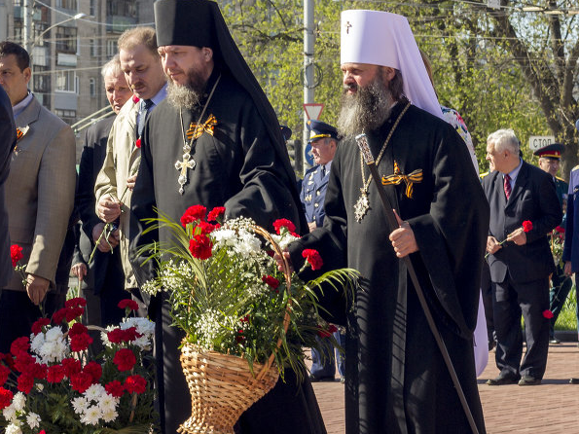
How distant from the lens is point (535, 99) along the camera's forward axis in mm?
35381

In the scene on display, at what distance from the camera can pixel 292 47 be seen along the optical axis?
40431mm

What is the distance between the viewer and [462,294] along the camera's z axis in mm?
6565

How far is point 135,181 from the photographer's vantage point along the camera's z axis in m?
7.80

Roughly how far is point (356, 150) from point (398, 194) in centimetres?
28

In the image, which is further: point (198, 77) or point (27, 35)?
point (27, 35)

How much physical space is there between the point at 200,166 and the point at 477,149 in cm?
3061

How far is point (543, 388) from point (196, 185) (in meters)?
6.68

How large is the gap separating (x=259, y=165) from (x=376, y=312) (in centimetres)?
96

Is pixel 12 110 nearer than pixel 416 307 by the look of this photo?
No

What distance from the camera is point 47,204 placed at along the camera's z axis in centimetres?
833

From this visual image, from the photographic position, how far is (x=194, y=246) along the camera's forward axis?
634 cm

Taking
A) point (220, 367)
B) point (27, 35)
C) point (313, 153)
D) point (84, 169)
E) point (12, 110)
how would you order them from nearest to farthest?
point (220, 367) < point (12, 110) < point (84, 169) < point (313, 153) < point (27, 35)

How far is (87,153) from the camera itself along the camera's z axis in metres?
9.47

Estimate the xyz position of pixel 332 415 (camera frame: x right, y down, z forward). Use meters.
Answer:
(0.30, 1.41, 11.11)

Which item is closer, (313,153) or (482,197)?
(482,197)

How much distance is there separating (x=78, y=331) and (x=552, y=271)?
730cm

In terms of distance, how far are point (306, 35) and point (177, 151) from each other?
23295mm

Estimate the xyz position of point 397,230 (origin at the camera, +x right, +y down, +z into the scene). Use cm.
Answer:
(44, 5, 638)

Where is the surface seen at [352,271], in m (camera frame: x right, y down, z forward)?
(0.26, 0.23, 6.54)

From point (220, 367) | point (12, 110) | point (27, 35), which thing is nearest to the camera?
point (220, 367)

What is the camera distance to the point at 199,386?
630 cm

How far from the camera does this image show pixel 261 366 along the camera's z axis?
6.29 m
